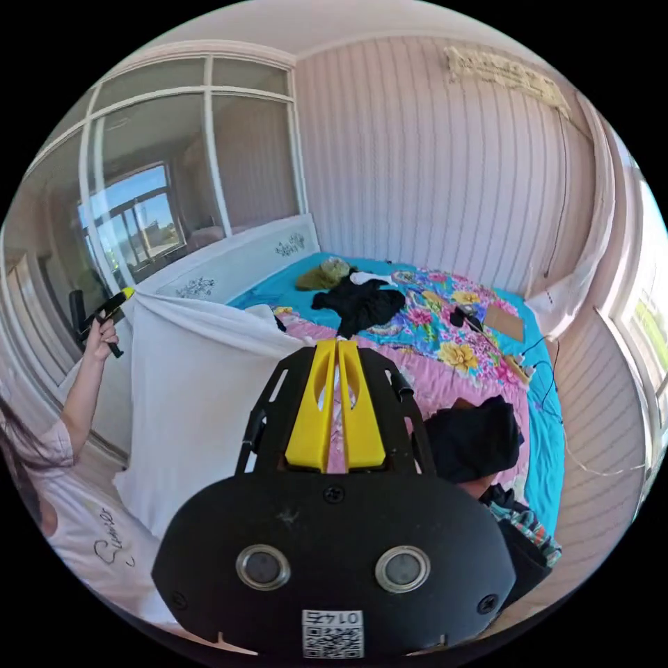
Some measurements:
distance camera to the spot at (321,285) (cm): 134
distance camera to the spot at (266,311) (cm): 103
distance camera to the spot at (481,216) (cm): 102
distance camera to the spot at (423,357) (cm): 81
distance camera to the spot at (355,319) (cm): 103
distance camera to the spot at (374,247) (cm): 163
